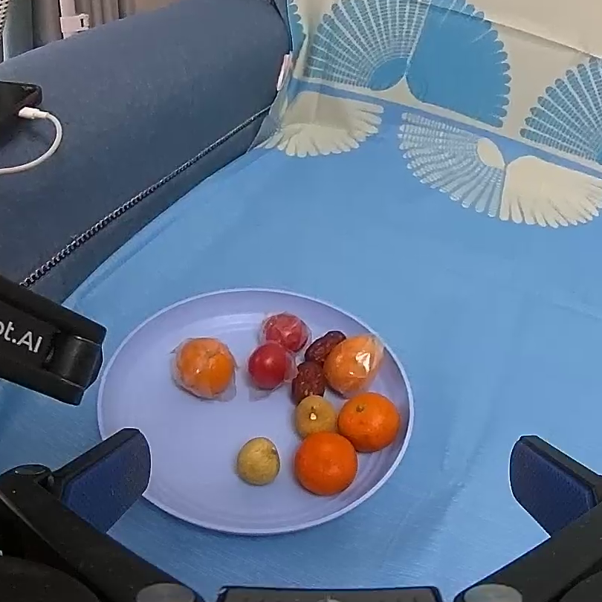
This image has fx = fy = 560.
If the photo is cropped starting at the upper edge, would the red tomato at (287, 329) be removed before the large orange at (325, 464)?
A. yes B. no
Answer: A
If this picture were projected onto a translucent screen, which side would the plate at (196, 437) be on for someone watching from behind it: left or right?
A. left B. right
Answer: B
